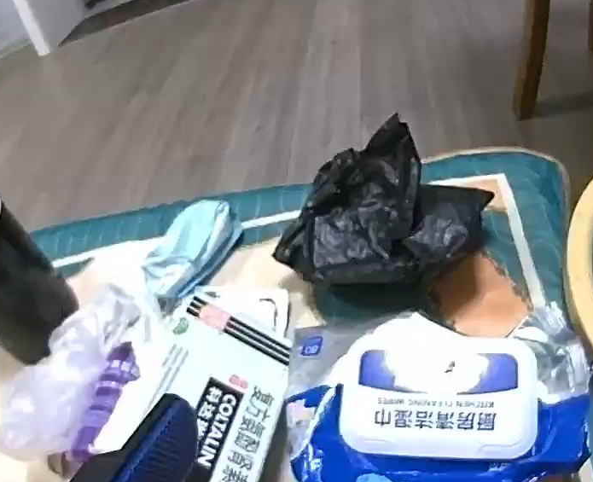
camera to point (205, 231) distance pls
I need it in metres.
About 0.382 metres.

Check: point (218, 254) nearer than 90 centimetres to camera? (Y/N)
Y.

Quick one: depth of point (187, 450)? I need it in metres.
Looks like 0.108 metres.

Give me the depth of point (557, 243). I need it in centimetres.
Approximately 31.1 centimetres.

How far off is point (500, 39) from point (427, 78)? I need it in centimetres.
Straight line: 20.5 centimetres.

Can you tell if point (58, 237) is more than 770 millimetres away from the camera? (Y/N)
N.

